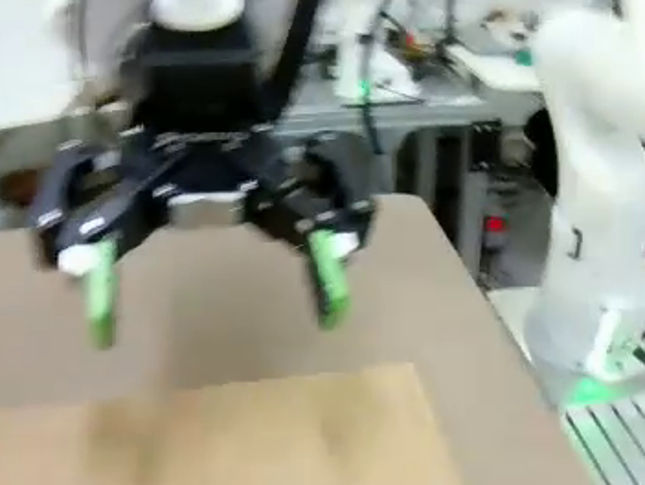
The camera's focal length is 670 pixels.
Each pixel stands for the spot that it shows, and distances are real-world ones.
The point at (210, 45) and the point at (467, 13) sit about 103.6 inches from each other.
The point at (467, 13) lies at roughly 105.8 inches from the camera.
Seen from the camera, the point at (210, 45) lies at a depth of 11.9 inches.
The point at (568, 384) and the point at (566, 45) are 14.3 inches apart.
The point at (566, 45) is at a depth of 25.3 inches.
